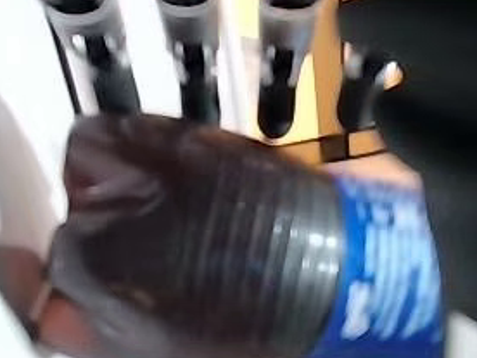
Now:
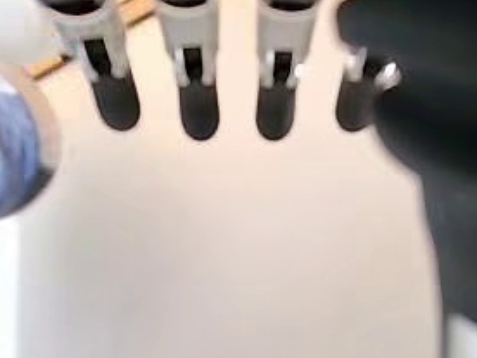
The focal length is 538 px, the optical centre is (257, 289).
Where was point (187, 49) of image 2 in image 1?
on the gripper
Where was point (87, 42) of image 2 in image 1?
on the gripper
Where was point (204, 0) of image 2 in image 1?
on the gripper
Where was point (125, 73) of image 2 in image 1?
on the gripper
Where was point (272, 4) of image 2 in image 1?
on the gripper
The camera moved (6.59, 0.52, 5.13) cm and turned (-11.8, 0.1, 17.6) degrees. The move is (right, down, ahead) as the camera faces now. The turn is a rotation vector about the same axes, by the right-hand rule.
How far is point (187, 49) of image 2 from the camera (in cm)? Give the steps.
Same point in image 1: it moves with the camera, so can't triangulate
Estimated depth ≈ 14.9 cm
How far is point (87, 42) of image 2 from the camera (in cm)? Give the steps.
Same point in image 1: it moves with the camera, so can't triangulate
Estimated depth ≈ 13.3 cm
